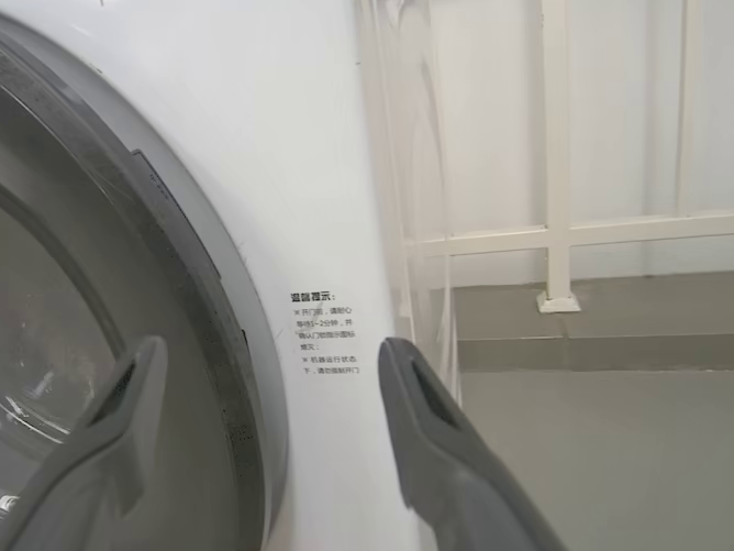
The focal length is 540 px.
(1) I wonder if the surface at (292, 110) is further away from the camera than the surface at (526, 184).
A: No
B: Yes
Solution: A
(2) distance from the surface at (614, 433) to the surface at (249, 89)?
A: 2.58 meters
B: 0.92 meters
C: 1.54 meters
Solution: B
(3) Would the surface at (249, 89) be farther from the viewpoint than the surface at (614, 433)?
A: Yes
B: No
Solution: B
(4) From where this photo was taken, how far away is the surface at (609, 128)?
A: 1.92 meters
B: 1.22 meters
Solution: B
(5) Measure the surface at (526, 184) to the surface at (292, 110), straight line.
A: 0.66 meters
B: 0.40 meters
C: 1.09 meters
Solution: C
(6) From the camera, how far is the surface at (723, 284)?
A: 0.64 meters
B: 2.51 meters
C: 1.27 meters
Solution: C
